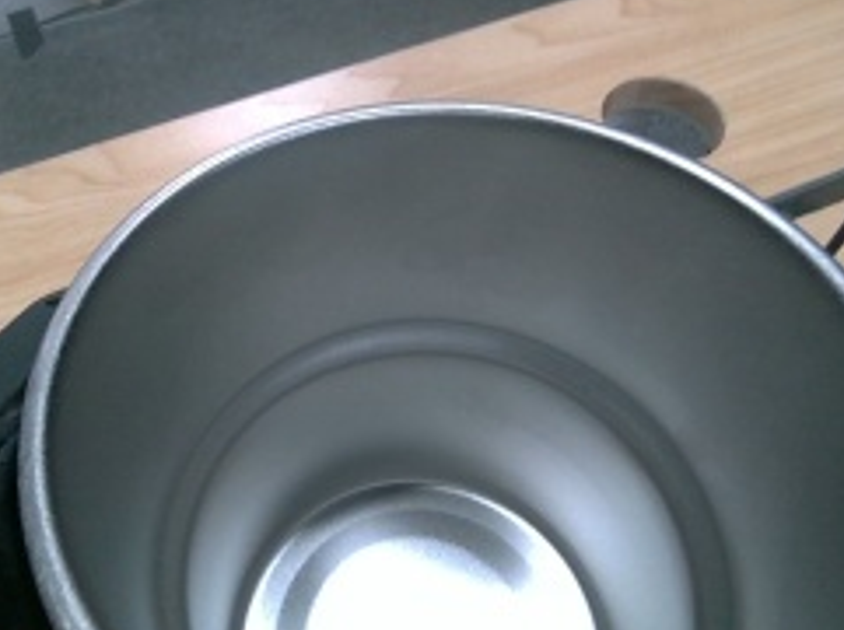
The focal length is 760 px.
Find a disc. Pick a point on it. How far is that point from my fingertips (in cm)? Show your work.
Where the fingertips would meet: pixel (435, 322), depth ~ 11.2 cm
Disc: pixel (656, 110), depth ~ 31.4 cm
Ahead = object depth - fingertip depth = 31.4 - 11.2 = 20.2 cm
Right of the fingertips ~ 11.0 cm
Down from the fingertips ~ -8.4 cm
Straight-line distance = sqrt(ahead**2 + right**2 + down**2) = sqrt(20.2**2 + 11.0**2 + (-8.4)**2) = 24.5 cm
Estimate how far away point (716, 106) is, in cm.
31.4
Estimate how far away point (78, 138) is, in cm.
125.8
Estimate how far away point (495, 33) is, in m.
0.344
